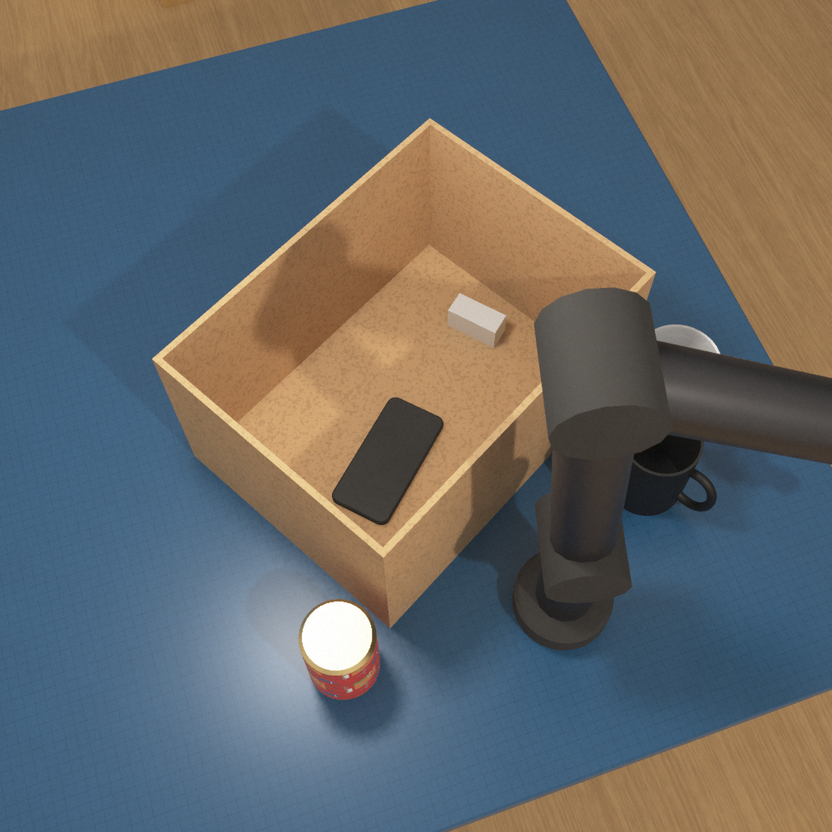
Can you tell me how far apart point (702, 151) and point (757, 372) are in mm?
1765

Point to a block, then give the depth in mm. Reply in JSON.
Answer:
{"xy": [476, 320], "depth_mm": 1276}

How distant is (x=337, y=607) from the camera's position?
1.046m

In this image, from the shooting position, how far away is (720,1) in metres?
2.562

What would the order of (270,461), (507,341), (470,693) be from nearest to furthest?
(270,461)
(470,693)
(507,341)

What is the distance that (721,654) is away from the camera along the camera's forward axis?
1135 mm

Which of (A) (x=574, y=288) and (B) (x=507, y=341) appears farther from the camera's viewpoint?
(B) (x=507, y=341)

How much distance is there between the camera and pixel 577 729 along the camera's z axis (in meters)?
1.101

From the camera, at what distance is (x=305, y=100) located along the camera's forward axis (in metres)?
1.480

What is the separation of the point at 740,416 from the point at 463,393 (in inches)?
22.72

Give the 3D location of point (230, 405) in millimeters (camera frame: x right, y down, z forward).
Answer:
(-206, -12, 1218)

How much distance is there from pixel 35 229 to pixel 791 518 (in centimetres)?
97.7

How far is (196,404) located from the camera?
3.436ft

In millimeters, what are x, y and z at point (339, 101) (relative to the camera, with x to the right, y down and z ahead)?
(-104, -424, 1479)

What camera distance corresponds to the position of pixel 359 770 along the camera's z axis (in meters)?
1.084

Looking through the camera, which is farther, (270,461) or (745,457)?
(745,457)

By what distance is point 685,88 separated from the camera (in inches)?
96.07

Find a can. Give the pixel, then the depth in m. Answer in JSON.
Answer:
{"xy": [340, 648], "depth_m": 1.028}

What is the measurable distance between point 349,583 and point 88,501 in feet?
1.035
